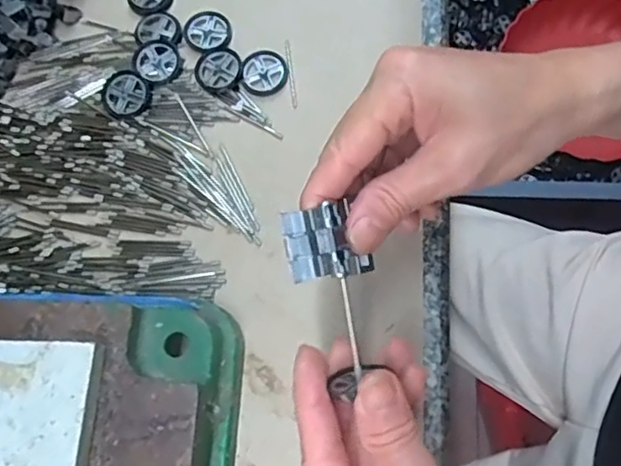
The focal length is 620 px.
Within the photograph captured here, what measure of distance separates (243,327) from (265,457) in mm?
64

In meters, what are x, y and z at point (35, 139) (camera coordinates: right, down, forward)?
(-0.156, -0.053, 0.365)

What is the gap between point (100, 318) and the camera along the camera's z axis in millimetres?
290

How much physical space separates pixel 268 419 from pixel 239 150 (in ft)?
0.48

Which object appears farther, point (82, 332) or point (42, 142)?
point (42, 142)

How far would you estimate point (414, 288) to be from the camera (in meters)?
0.32

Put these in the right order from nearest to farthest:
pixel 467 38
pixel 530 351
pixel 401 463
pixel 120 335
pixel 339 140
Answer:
1. pixel 401 463
2. pixel 339 140
3. pixel 120 335
4. pixel 530 351
5. pixel 467 38

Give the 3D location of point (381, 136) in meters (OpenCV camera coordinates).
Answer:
(0.027, -0.037, 0.241)

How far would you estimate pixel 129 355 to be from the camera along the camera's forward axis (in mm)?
286

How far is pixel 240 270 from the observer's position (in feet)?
1.08

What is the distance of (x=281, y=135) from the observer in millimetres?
352

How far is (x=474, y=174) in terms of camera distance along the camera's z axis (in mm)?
238

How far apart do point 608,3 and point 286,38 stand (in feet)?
2.04

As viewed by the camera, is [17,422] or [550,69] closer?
[550,69]

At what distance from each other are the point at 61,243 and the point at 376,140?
7.75 inches

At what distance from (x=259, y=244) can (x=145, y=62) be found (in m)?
0.13

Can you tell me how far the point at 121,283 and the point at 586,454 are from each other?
13.50 inches

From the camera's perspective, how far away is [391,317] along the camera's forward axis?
1.019 feet

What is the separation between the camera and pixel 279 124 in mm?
354

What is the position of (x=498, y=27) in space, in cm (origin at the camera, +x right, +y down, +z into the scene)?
(25.5, -27.9, 83.1)

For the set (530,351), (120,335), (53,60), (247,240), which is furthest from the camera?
(530,351)

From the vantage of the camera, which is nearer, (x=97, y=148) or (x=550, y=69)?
(x=550, y=69)

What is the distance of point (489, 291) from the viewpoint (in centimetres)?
52.5
